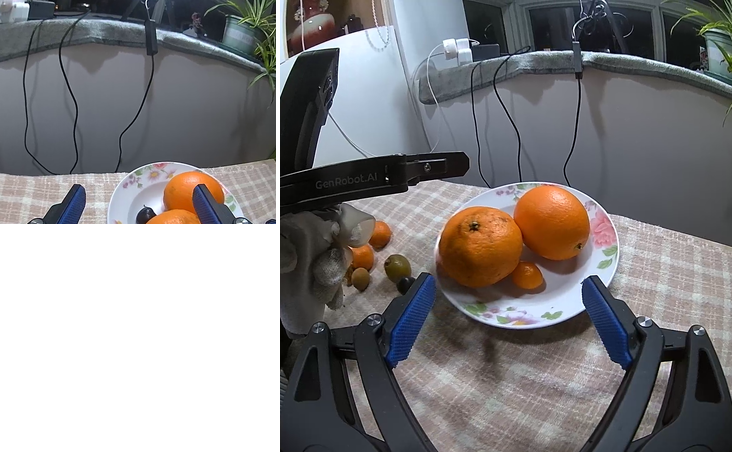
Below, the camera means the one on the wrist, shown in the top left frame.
> Which one is less deep in the scene, the flowered white plate at (119, 208) or the potted plant at (240, 32)?
flowered white plate
> Please give distance of the potted plant at (240, 32) from the small dark fruit at (145, 216). Measure in centimeters. Just the number.
52.1
> Check: the small dark fruit at (145, 216) nearer than 40cm to camera? Reply YES or NO.
YES
